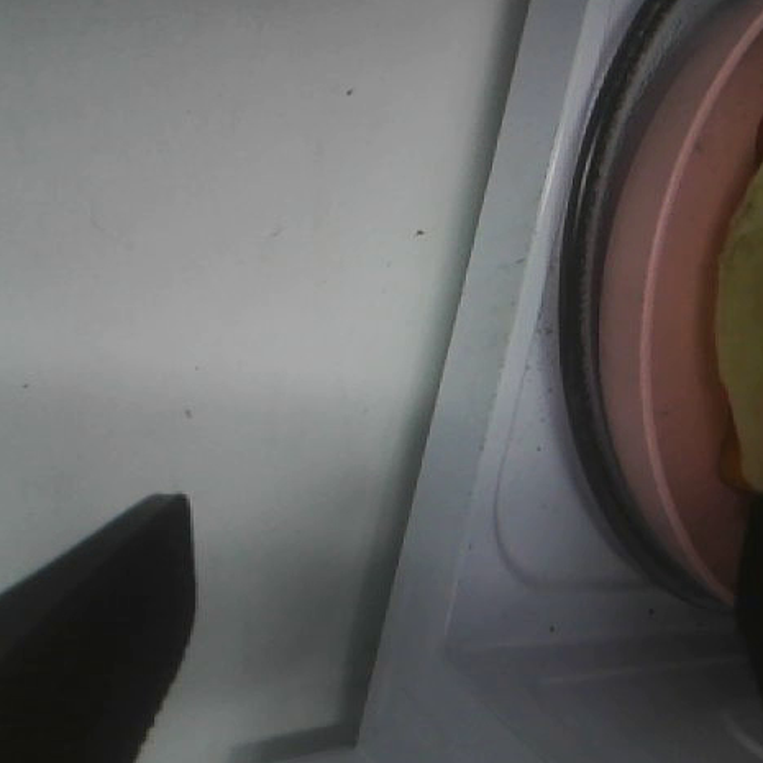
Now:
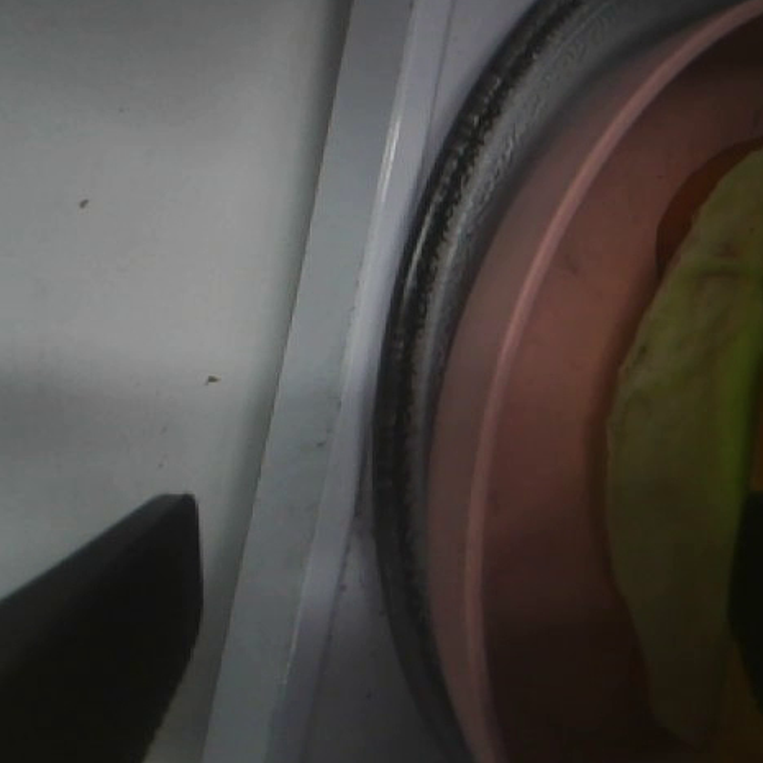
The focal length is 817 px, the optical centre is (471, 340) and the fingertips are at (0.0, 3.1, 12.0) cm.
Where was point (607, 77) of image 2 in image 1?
[729, 11]
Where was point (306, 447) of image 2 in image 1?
[504, 265]
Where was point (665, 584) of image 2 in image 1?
[755, 379]
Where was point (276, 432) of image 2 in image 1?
[475, 264]
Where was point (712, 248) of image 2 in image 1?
out of view
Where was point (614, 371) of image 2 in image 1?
[726, 221]
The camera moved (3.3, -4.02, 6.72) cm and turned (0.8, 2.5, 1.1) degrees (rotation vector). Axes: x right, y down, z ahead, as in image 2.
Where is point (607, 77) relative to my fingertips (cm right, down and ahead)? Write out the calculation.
Same point in image 1: (729, 11)
Lens distortion: small
With the camera's turn undone = (729, 11) rotated by (-0.8, -2.5, -1.1) degrees = (683, 24)
Parallax in x = 683 - 607 = 76 px
Pixels from centre = 683 - 471 = 212 px
Depth = (focal length * move right - pixels from centre * move ahead) / parallax = (817 * 3.3 - 212 * 6.72) / 76 = (2696.1 - 1424.64) / 76 = 1271.46 / 76 = 16.7 cm
Right of the camera = (x - centre x) * depth / focal length = (607 - 471) * 16.7 / 817 = 2.8 cm
Down from the camera = (y - centre y) * depth / focal length = (77 - 340) * 16.7 / 817 = -5.4 cm
Offset = (right, down, depth) - fingertips = (2.8, -5.4, 16.7) - (0.0, 3.1, 12.0) = (2.8, -8.5, 4.7) cm
If I closed now, would that point be between the fingertips? no
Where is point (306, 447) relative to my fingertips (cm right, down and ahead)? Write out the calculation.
Same point in image 1: (504, 265)
Lens distortion: small
With the camera's turn undone = (504, 265) rotated by (-0.8, -2.5, -1.1) degrees = (467, 276)
Parallax in y = 276 - 447 = -171 px
Pixels from centre = 276 - 340 = -64 px
Depth = (focal length * move down - pixels from centre * move ahead) / parallax = (817 * (-4.02) - (-64) * 6.72) / (-171) = (-3284.34 - (-430.08)) / (-171) = -2854.26 / (-171) = 16.7 cm
Right of the camera = (x - centre x) * depth / focal length = (306 - 471) * 16.7 / 817 = -3.4 cm
Down from the camera = (y - centre y) * depth / focal length = (447 - 340) * 16.7 / 817 = 2.2 cm
Offset = (right, down, depth) - fingertips = (-3.4, 2.2, 16.7) - (0.0, 3.1, 12.0) = (-3.4, -0.9, 4.7) cm
If I closed now, would that point be between the fingertips? no
